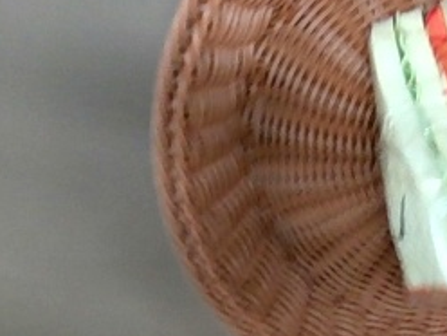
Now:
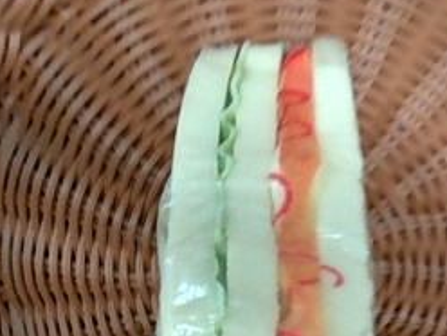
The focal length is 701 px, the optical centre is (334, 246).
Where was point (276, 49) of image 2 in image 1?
[417, 12]
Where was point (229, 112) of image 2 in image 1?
[405, 61]
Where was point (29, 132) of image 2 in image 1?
[270, 105]
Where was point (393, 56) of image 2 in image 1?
out of view
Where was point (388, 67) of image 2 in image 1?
out of view
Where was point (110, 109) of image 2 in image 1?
[317, 77]
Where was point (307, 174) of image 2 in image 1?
out of view
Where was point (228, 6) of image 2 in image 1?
out of view
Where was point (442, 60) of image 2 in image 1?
out of view
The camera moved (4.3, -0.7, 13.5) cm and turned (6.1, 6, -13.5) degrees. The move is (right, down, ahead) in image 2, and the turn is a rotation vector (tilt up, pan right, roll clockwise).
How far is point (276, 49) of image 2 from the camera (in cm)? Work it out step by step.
In image 1: (417, 12)
Lens distortion: small
Without the rotation = (417, 12) rotated by (-6.1, -6, 13.5) degrees = (384, 110)
Shift in x = 384 - 276 = 108 px
Pixels from centre = 384 - 334 = 50 px
Depth = (focal length × move right - pixels from centre × move ahead) / shift = (701 × 4.3 - 50 × 13.5) / 108 = (3014.3 - 675) / 108 = 2339.3 / 108 = 21.7 cm
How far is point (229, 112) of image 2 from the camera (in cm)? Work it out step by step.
In image 1: (405, 61)
Lens distortion: small
Without the rotation = (405, 61) rotated by (-6.1, -6, 13.5) degrees = (363, 152)
Shift in x = 363 - 229 = 134 px
Pixels from centre = 363 - 334 = 29 px
Depth = (focal length × move right - pixels from centre × move ahead) / shift = (701 × 4.3 - 29 × 13.5) / 134 = (3014.3 - 391.5) / 134 = 2622.8 / 134 = 19.6 cm
